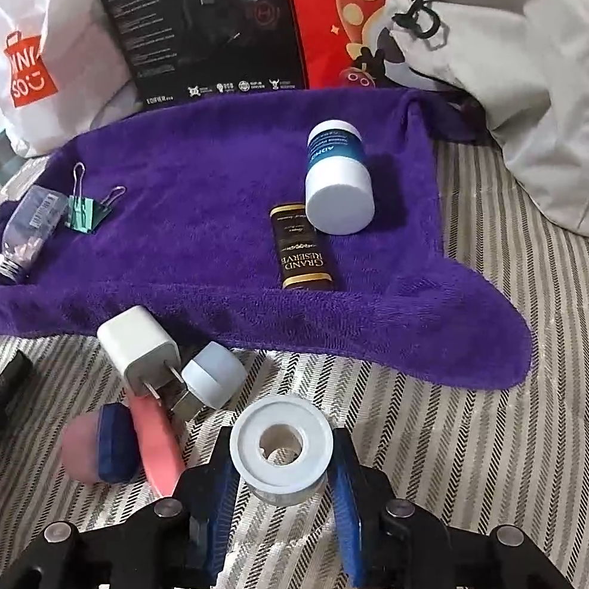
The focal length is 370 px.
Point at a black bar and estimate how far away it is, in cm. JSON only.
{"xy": [299, 247], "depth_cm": 17.9}
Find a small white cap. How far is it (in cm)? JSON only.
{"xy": [213, 373], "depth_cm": 14.8}
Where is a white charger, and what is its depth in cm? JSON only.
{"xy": [139, 348], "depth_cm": 14.2}
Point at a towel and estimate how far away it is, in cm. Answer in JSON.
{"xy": [216, 224], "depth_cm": 21.7}
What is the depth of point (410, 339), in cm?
13.0
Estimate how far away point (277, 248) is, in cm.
18.3
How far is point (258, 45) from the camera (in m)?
0.266
